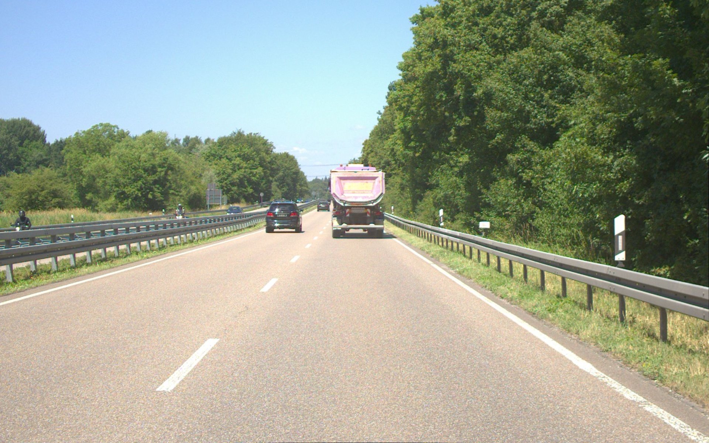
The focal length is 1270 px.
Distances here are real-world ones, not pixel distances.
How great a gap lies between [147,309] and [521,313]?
5315mm

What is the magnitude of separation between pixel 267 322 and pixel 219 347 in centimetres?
278

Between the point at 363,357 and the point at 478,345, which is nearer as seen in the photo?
the point at 363,357

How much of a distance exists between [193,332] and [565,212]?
1943 centimetres

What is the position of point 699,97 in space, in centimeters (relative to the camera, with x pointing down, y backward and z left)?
(-153, -1631, -448)

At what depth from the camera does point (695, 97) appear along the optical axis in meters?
16.5

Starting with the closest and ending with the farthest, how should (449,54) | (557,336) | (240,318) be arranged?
(557,336)
(240,318)
(449,54)

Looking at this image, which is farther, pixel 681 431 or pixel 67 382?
pixel 67 382

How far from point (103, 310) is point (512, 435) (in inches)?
410

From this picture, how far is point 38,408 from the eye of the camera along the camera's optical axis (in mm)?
9273

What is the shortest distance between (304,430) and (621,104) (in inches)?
586

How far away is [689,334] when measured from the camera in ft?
45.6

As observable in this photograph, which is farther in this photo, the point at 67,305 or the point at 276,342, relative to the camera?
the point at 67,305

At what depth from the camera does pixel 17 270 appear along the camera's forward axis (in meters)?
26.7

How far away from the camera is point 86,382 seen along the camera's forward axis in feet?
35.1

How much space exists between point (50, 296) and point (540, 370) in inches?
415

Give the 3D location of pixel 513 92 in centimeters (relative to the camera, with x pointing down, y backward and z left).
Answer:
(-359, -3670, -468)

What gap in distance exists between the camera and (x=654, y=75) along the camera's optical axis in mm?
19199

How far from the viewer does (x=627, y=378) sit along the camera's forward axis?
36.9ft

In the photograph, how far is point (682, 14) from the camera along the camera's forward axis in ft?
52.2

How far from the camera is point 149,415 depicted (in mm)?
9037

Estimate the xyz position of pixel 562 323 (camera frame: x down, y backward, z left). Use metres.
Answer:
(1.35, -16.23, -2.70)

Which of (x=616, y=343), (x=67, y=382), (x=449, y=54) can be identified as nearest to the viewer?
(x=67, y=382)
